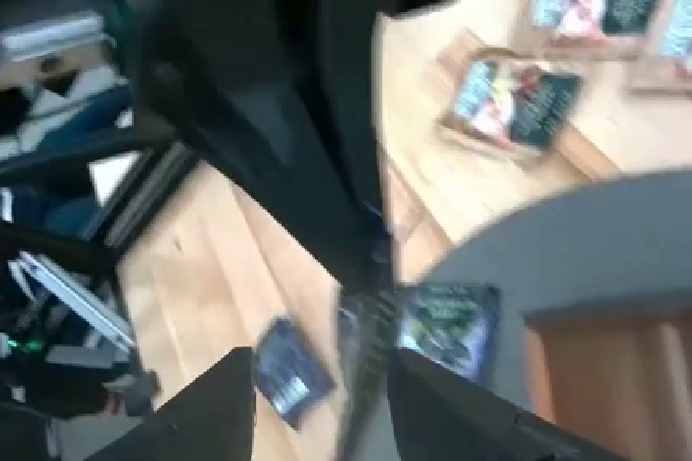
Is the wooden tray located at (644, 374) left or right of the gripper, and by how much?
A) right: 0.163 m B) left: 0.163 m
A
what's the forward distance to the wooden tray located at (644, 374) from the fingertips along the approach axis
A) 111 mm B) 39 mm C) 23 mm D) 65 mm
A
